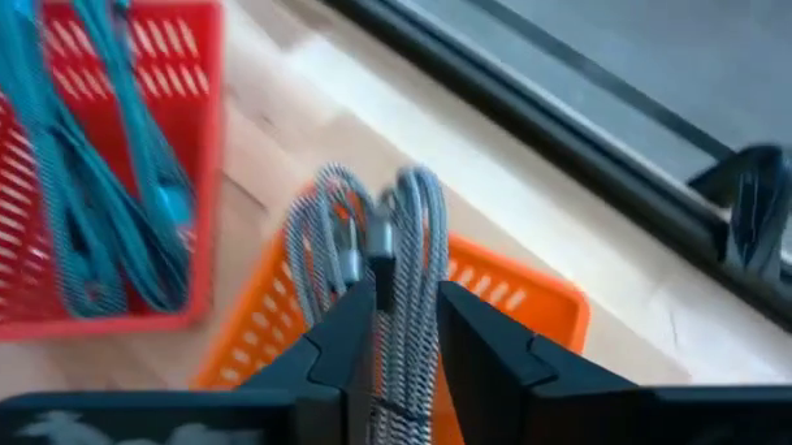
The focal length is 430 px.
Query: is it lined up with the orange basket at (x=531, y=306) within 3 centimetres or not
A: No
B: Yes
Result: A
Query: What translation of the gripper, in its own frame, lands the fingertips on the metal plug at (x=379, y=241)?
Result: Left: 0.9 centimetres; up: 0.9 centimetres; forward: 2.1 centimetres.
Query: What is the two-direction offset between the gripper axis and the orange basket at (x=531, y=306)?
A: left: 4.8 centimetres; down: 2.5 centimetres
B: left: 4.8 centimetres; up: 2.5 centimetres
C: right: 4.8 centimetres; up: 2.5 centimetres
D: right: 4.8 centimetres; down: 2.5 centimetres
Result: D
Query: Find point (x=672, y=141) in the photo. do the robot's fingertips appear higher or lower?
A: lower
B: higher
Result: A
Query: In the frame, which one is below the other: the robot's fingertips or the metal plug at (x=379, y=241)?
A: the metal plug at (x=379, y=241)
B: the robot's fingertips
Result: B
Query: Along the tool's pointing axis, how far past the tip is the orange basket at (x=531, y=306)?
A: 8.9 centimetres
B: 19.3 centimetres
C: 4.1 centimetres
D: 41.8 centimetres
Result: C
